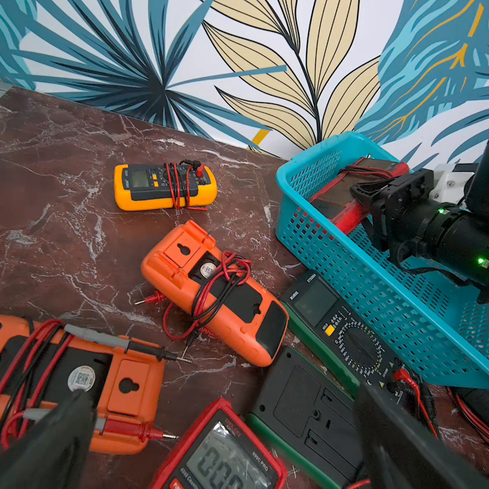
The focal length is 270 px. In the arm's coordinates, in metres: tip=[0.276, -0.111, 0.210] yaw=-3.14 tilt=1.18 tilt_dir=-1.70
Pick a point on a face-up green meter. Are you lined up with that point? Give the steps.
Face-up green meter: at (327, 324)
Spot straight below the gripper: (154, 451)
Gap right in the image ≈ 0.186 m
Gap up in the image ≈ 0.121 m
Image right, in the arm's axes = (cos(yaw), sin(yaw)) = (cos(-3.14), sin(-3.14)) = (-1.000, -0.002)
Image up, in the arm's axes = (-sin(yaw), cos(yaw)) = (0.002, -1.000)
Move = gap right · image right + gap up · image up = 0.186 · (-1.000, -0.002) + 0.121 · (0.002, -1.000) = (-0.186, -0.121) m
New position = tip + move = (0.276, -0.111) + (-0.186, -0.121) = (0.090, -0.232) m
Length of the move = √((-0.186)² + (-0.121)²) = 0.222 m
Lined up (within 0.02 m)? 0.222 ≥ 0.02, so no
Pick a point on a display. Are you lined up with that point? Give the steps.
Display: at (221, 465)
Spot straight below the gripper: (154, 451)
Gap right in the image ≈ 0.047 m
Gap up in the image ≈ -0.011 m
Image right, in the arm's axes = (cos(yaw), sin(yaw)) = (cos(-3.14), sin(-3.14)) = (-1.000, -0.002)
Image up, in the arm's axes = (-sin(yaw), cos(yaw)) = (0.002, -1.000)
Move = gap right · image right + gap up · image up = 0.047 · (-1.000, -0.002) + (-0.011) · (0.002, -1.000) = (-0.047, 0.011) m
New position = tip + move = (0.276, -0.111) + (-0.047, 0.011) = (0.229, -0.100) m
Length of the move = √((-0.047)² + 0.011²) = 0.048 m
Lined up (within 0.02 m)? 0.048 ≥ 0.02, so no
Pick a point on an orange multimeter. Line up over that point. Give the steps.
Orange multimeter: at (247, 323)
Spot straight below the gripper: (154, 451)
Gap right in the image ≈ 0.075 m
Gap up in the image ≈ 0.102 m
Image right, in the arm's axes = (cos(yaw), sin(yaw)) = (cos(-3.14), sin(-3.14)) = (-1.000, -0.002)
Image up, in the arm's axes = (-sin(yaw), cos(yaw)) = (0.002, -1.000)
Move = gap right · image right + gap up · image up = 0.075 · (-1.000, -0.002) + 0.102 · (0.002, -1.000) = (-0.075, -0.102) m
New position = tip + move = (0.276, -0.111) + (-0.075, -0.102) = (0.201, -0.213) m
Length of the move = √((-0.075)² + (-0.102)²) = 0.127 m
Already lined up (within 0.02 m)? 0.127 ≥ 0.02, so no
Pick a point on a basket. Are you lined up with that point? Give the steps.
Basket: at (465, 343)
Spot straight below the gripper: (154, 451)
Gap right in the image ≈ 0.278 m
Gap up in the image ≈ 0.080 m
Image right, in the arm's axes = (cos(yaw), sin(yaw)) = (cos(-3.14), sin(-3.14)) = (-1.000, -0.002)
Image up, in the arm's axes = (-sin(yaw), cos(yaw)) = (0.002, -1.000)
Move = gap right · image right + gap up · image up = 0.278 · (-1.000, -0.002) + 0.080 · (0.002, -1.000) = (-0.278, -0.081) m
New position = tip + move = (0.276, -0.111) + (-0.278, -0.081) = (-0.002, -0.192) m
Length of the move = √((-0.278)² + (-0.081)²) = 0.290 m
Lined up (within 0.02 m)? 0.290 ≥ 0.02, so no
